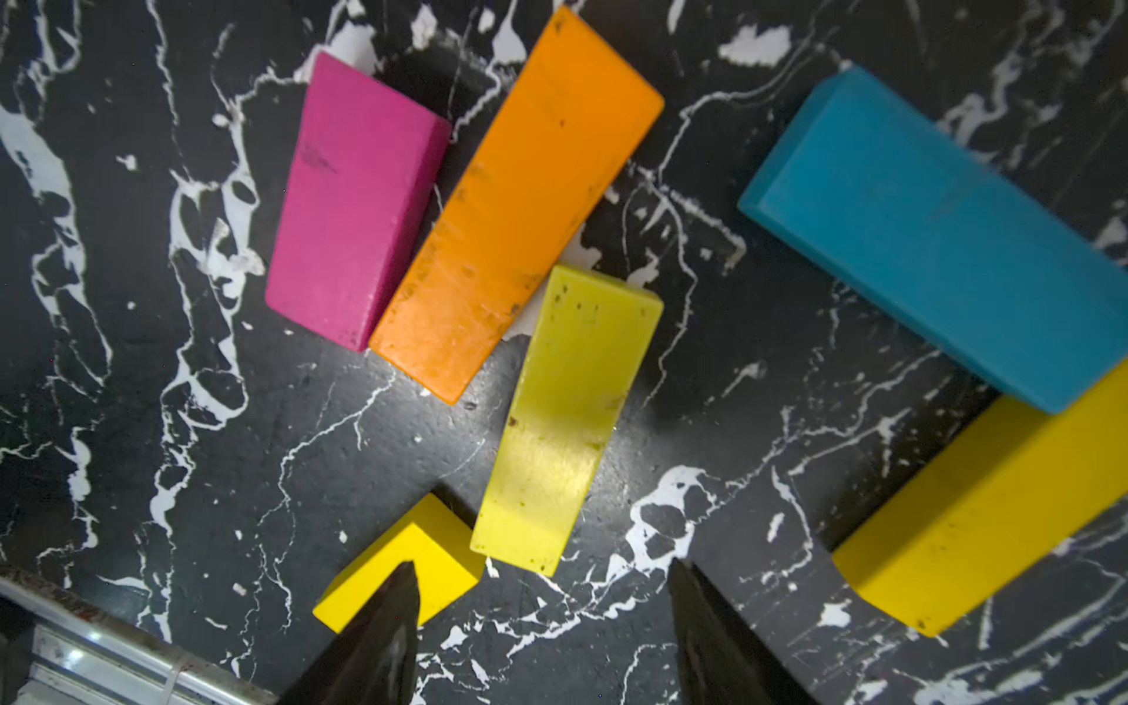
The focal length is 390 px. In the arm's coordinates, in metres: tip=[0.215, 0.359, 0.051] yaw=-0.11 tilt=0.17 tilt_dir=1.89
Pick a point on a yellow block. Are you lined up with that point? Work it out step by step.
Yellow block: at (597, 321)
Where the gripper would land: (555, 530)
Offset right in the image: about 0.010 m
Offset up in the image: about 0.055 m
Image right, in the arm's axes = (cos(yaw), sin(yaw)) = (cos(-0.11), sin(-0.11)) = (0.994, -0.110)
Image up, in the arm's axes = (-sin(yaw), cos(yaw)) = (0.110, 0.994)
Move = offset right * image right + offset up * image up = 0.010 * (0.994, -0.110) + 0.055 * (0.110, 0.994) = (0.016, 0.054) m
Target = tip + move = (0.215, 0.359) + (0.016, 0.054) = (0.231, 0.413) m
Length of the move = sqrt(0.016^2 + 0.054^2) = 0.056 m
Lined up (within 0.02 m)? 0.056 >= 0.02, so no
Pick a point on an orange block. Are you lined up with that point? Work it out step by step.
Orange block: at (581, 108)
Where the gripper would land: (555, 530)
Offset right in the image: about 0.004 m
Offset up in the image: about 0.099 m
Image right, in the arm's axes = (cos(yaw), sin(yaw)) = (cos(-0.11), sin(-0.11)) = (0.994, -0.110)
Image up, in the arm's axes = (-sin(yaw), cos(yaw)) = (0.110, 0.994)
Move = offset right * image right + offset up * image up = 0.004 * (0.994, -0.110) + 0.099 * (0.110, 0.994) = (0.015, 0.098) m
Target = tip + move = (0.215, 0.359) + (0.015, 0.098) = (0.230, 0.457) m
Length of the move = sqrt(0.015^2 + 0.098^2) = 0.099 m
Lined up (within 0.02 m)? 0.099 >= 0.02, so no
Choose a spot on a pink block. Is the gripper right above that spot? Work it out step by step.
Pink block: at (370, 150)
Where the gripper would land: (555, 530)
Offset right in the image: about -0.044 m
Offset up in the image: about 0.092 m
Image right, in the arm's axes = (cos(yaw), sin(yaw)) = (cos(-0.11), sin(-0.11)) = (0.994, -0.110)
Image up, in the arm's axes = (-sin(yaw), cos(yaw)) = (0.110, 0.994)
Move = offset right * image right + offset up * image up = -0.044 * (0.994, -0.110) + 0.092 * (0.110, 0.994) = (-0.034, 0.096) m
Target = tip + move = (0.215, 0.359) + (-0.034, 0.096) = (0.181, 0.455) m
Length of the move = sqrt((-0.034)^2 + 0.096^2) = 0.102 m
Lined up (within 0.02 m)? 0.102 >= 0.02, so no
